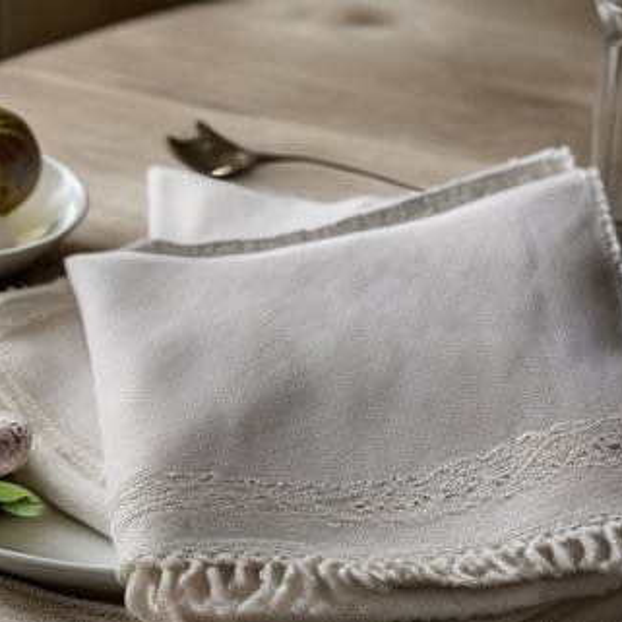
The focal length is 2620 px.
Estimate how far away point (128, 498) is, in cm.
91.9
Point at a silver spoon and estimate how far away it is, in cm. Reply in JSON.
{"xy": [247, 159], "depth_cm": 134.0}
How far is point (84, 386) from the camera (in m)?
1.037
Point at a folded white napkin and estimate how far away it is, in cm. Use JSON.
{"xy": [388, 413], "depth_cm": 95.7}
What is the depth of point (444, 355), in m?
0.977
